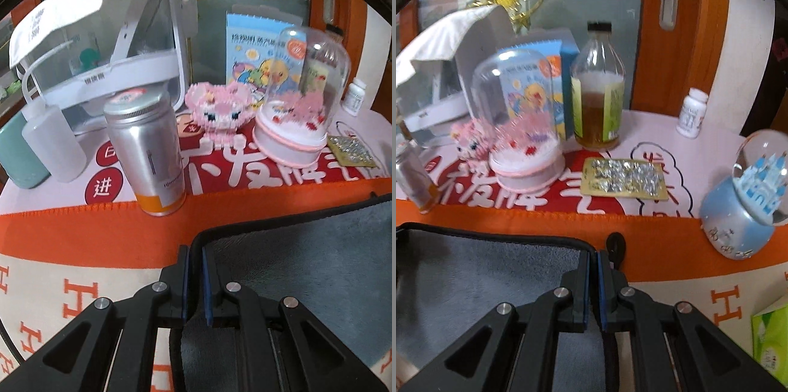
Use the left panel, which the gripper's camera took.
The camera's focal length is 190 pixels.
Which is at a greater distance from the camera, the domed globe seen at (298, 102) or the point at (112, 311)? the domed globe seen at (298, 102)
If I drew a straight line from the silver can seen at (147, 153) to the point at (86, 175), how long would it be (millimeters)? 156 mm
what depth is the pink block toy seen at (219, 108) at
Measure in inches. 7.6 in
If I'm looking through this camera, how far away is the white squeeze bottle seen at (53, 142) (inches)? 7.0 in
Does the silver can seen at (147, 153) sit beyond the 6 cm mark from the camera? yes
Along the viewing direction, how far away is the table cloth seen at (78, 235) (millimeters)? 175 mm
